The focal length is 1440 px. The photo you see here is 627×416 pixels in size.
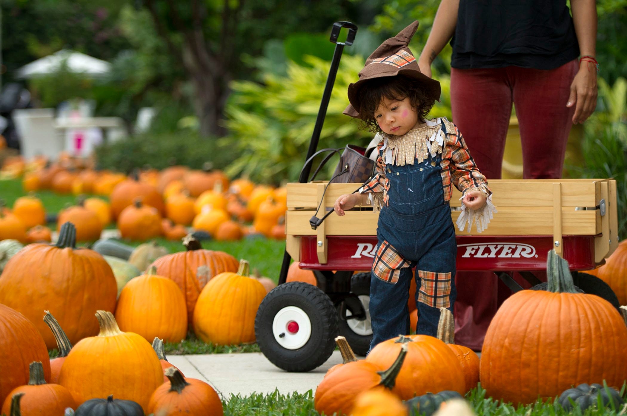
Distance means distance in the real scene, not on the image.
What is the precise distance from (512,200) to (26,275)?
95.1 inches

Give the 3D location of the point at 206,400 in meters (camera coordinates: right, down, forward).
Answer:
(-0.33, 0.59, 4.44)

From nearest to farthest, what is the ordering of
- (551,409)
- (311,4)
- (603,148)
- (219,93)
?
(551,409), (603,148), (219,93), (311,4)

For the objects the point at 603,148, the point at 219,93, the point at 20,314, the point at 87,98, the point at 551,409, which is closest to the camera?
the point at 551,409

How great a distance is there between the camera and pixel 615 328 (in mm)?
4836

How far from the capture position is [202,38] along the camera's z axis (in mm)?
26844

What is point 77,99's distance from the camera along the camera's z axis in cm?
4250

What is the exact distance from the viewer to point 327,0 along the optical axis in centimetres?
3597

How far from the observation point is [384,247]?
5703 millimetres

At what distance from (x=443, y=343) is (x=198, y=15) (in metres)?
21.9

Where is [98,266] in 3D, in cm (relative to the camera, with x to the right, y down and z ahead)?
(-105, 29, 704)

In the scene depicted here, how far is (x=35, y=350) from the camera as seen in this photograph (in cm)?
507

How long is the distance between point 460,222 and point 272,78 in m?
15.2

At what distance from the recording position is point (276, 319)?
20.8 ft

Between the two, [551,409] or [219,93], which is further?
[219,93]

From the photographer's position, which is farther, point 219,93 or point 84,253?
point 219,93

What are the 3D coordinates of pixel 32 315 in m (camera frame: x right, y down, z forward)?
(-1.32, 0.51, 6.79)

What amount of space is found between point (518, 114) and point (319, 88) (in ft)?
36.3

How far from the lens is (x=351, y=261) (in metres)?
6.27

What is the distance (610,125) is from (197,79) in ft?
55.3

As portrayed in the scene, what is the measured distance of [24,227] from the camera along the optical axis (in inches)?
560

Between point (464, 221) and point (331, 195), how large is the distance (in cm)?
84

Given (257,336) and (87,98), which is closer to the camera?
(257,336)
